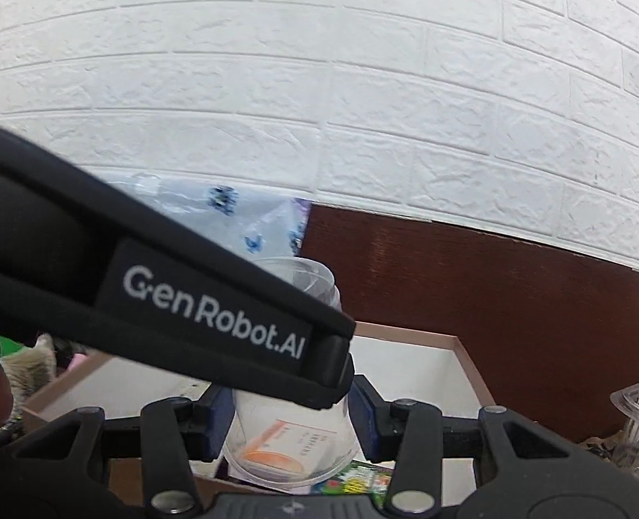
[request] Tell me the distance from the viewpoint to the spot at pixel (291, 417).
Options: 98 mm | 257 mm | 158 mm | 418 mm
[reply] 418 mm
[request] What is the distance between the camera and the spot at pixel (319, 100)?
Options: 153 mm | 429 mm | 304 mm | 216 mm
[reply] 429 mm
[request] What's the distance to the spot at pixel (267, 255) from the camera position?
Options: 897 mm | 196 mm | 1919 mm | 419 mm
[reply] 419 mm
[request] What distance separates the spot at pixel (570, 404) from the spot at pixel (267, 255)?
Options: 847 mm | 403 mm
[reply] 403 mm
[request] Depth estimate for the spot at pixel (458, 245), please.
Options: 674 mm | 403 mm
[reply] 403 mm
